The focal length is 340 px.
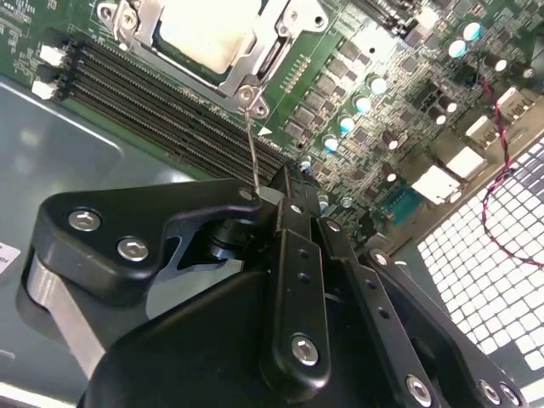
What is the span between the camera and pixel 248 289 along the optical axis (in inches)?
3.16

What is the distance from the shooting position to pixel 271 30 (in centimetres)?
16.8

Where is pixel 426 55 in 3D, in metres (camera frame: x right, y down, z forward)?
(0.083, -0.078, 0.177)

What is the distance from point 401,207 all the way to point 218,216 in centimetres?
15.7

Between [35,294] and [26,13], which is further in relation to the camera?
[26,13]

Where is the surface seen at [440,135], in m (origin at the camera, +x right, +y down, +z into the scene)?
(0.101, -0.040, 0.199)

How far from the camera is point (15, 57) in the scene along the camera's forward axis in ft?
0.610

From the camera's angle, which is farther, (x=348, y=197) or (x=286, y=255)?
(x=348, y=197)

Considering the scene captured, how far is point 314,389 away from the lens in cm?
5.8

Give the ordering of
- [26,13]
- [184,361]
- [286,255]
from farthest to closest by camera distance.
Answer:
[26,13]
[286,255]
[184,361]

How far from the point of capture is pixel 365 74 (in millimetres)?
184

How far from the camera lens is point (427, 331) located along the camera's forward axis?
3.71 inches

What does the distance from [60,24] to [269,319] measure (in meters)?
0.194

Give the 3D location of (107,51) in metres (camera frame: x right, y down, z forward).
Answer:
(-0.088, -0.082, 0.180)

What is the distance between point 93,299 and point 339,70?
158 millimetres

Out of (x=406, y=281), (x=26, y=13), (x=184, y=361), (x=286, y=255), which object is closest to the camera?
(x=184, y=361)

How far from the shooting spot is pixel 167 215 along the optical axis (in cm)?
8.3

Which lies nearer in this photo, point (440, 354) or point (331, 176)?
point (440, 354)

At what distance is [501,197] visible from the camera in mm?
165

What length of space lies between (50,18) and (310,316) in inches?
7.93

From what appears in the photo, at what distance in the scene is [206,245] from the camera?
0.107m

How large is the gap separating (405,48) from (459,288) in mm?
125
